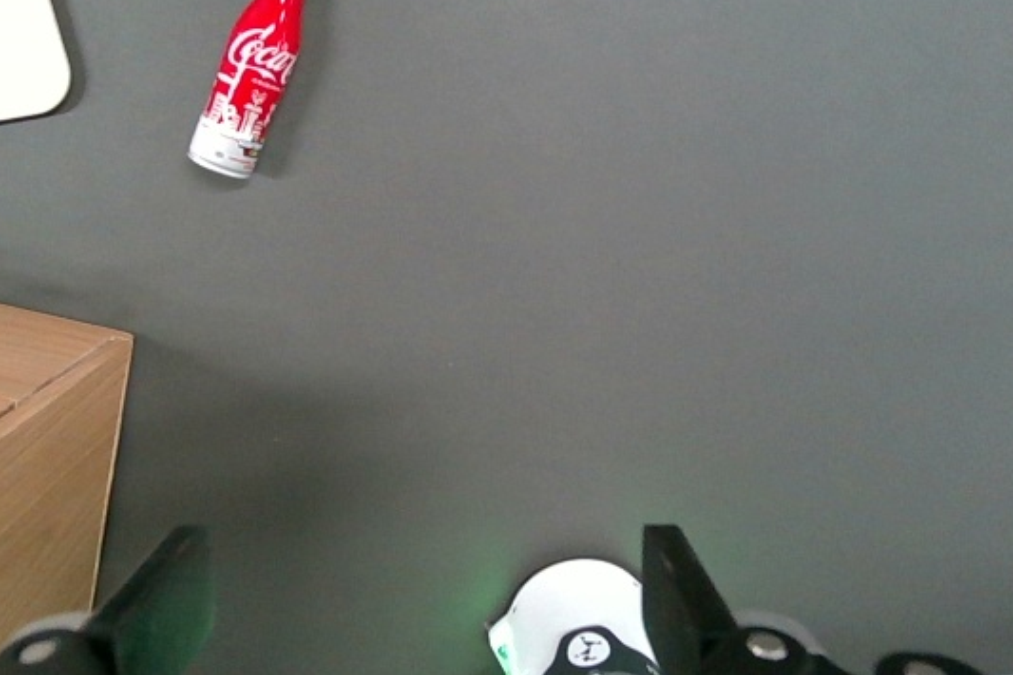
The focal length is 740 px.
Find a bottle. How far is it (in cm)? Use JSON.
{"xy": [263, 40], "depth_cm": 55.9}
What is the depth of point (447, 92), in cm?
62.4
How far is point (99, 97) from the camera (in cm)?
61.3
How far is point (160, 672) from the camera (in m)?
0.121
